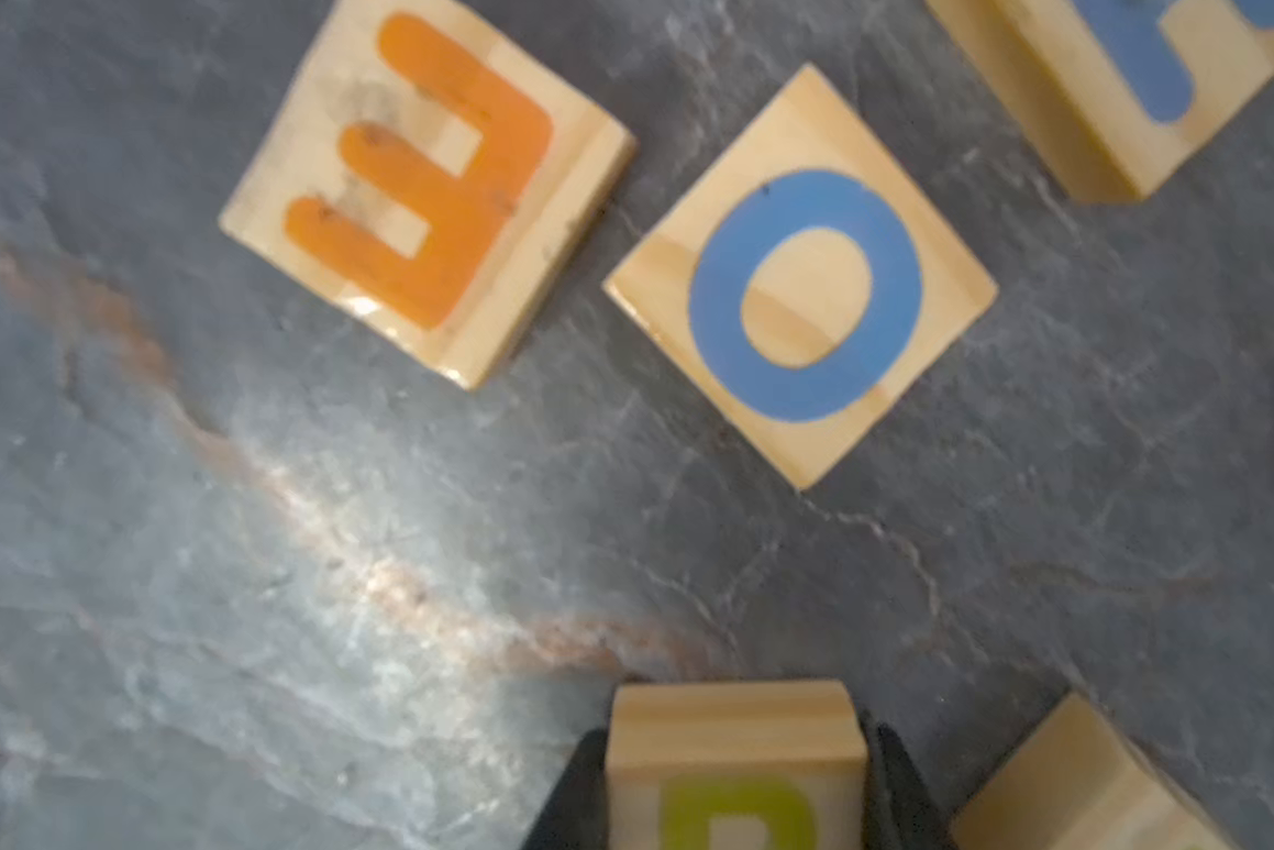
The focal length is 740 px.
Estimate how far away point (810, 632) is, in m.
0.094
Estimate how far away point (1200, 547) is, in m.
0.095
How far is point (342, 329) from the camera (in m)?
0.085
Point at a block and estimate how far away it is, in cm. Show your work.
Pixel: (430, 175)
Endpoints: (334, 304), (507, 40)
Size in pixels = √((507 − 334)² + (304 − 40)²) = 316 px
Real size ≈ 2.9 cm
Depth = focal length × real size ÷ size in pixels = 740 × 2.9 ÷ 316 = 6.8 cm
